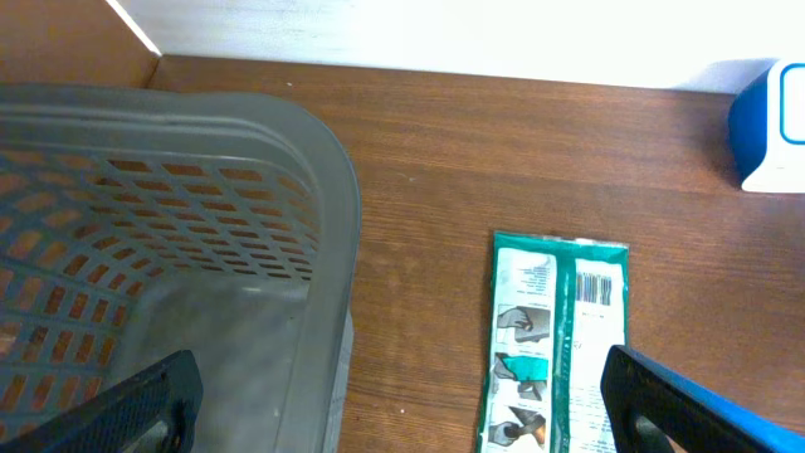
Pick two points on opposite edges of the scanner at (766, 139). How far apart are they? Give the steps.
Physical size ≈ 13.0 cm
Opposite edges: (766, 72), (766, 191)
Size in the image = 191 - 72 = 119 px
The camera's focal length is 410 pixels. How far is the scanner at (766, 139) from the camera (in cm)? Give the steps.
Depth = focal length * physical size / size in the image = 410 * 13.0 / 119 = 44.8 cm
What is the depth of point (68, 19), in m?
0.475
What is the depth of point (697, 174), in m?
0.482
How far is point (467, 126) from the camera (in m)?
0.524
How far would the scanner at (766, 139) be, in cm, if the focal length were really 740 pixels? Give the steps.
Depth = focal length * physical size / size in the image = 740 * 13.0 / 119 = 80.8 cm
